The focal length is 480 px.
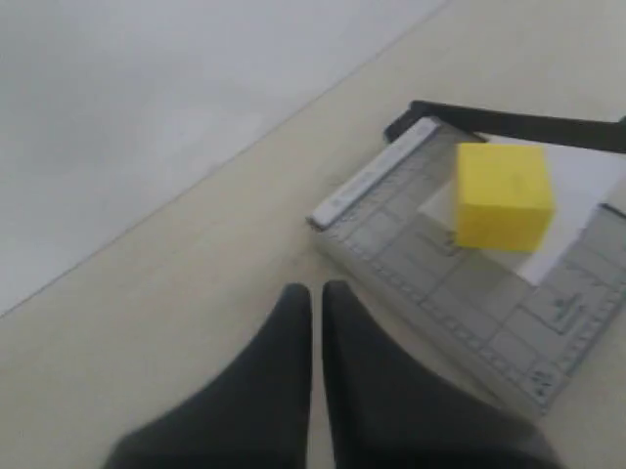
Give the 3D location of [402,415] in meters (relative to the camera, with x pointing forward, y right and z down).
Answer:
(0.062, 0.012, 0.026)

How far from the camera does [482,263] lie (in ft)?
1.259

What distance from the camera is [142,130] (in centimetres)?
42.0

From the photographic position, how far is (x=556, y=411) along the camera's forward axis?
34.8 cm

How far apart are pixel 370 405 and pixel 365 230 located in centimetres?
34.6

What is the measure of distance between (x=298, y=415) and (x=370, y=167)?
38.4 centimetres

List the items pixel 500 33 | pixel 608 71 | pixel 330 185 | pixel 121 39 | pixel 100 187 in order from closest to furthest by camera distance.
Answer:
pixel 121 39
pixel 100 187
pixel 330 185
pixel 608 71
pixel 500 33

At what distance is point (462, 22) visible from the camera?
0.629 metres

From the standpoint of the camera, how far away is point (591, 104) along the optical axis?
52.6 centimetres

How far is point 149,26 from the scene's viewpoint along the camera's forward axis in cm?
36.6

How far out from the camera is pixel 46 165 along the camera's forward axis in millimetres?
376

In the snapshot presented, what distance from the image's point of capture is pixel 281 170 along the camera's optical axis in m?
0.510

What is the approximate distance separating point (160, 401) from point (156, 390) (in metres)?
0.010

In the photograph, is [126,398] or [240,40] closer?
[126,398]

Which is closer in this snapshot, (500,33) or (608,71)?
(608,71)

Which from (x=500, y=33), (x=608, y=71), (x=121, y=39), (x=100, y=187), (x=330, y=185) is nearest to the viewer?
(x=121, y=39)

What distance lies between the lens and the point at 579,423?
1.120 feet

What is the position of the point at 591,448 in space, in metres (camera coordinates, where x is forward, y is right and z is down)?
(0.332, 0.191, 0.162)

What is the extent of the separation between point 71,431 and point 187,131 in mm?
267

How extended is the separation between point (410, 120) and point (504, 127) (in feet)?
0.295

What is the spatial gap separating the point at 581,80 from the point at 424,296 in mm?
353

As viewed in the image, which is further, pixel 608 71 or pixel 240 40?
pixel 608 71

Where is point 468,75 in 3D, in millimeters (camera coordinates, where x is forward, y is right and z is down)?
(570, 184, -161)
